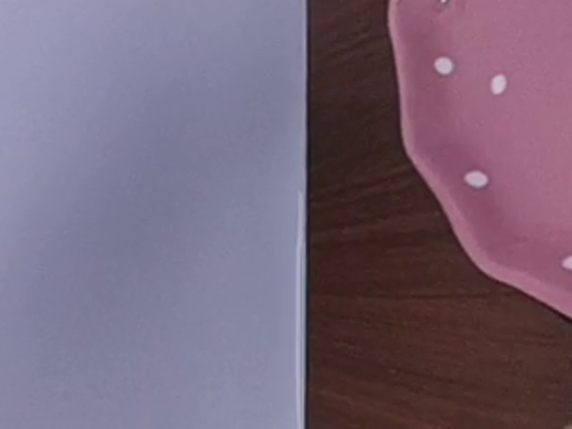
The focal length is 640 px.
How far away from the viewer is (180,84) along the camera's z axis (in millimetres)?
376

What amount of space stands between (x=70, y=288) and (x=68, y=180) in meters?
0.059

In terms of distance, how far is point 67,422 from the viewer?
0.317 meters

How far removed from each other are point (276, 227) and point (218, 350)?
8.6cm

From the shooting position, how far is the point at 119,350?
0.338 m

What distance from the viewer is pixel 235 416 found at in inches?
14.52

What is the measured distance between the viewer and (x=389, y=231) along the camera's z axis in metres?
0.293

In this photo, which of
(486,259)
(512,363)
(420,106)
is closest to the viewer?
(486,259)

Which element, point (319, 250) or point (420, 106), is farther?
point (319, 250)

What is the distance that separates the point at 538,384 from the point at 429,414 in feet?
0.195

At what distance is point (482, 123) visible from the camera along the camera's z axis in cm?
19.2

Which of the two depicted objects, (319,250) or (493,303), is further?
(319,250)

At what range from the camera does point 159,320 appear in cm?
35.1

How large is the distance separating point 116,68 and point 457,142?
0.231m

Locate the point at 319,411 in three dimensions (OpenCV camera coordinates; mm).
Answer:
(18, 104, 326)

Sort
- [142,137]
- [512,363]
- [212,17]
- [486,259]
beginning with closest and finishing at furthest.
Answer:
[486,259], [512,363], [142,137], [212,17]

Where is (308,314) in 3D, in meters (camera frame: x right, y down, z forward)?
(0.012, 0.054, 0.340)

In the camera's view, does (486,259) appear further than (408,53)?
No

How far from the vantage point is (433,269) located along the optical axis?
26.8 cm

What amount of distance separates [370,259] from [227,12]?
19.6cm

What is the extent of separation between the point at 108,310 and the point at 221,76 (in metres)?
0.158

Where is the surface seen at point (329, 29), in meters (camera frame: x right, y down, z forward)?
(0.024, -0.103, 0.343)

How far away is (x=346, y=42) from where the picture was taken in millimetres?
329
